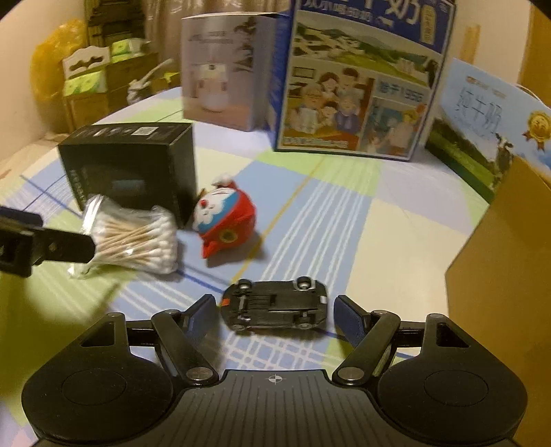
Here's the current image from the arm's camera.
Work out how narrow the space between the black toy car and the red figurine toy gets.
0.037m
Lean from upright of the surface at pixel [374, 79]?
0°
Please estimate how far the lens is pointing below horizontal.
42°
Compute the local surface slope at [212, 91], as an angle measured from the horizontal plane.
89°
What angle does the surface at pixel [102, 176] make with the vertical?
5°
